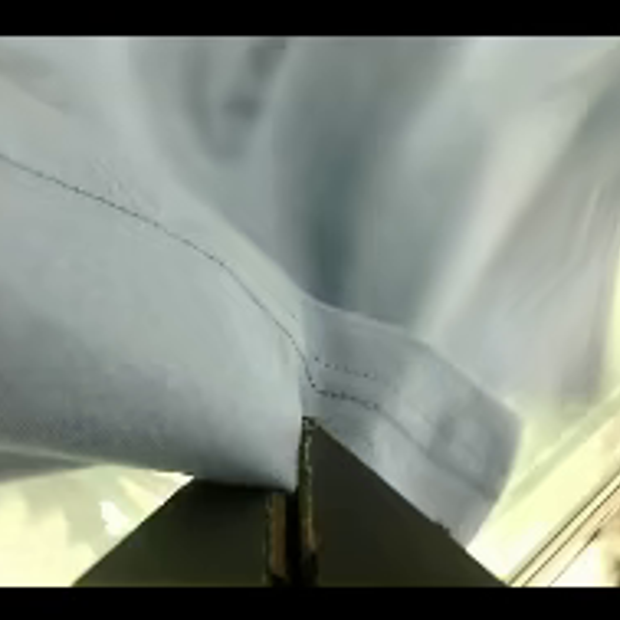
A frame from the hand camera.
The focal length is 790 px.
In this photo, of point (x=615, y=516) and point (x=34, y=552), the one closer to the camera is point (x=34, y=552).
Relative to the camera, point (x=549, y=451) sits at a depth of 50.9 cm.
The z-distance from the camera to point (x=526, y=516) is 50.1 cm.
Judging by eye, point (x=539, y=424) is 49.0 cm from the camera.
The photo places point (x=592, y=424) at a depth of 54.8 cm.
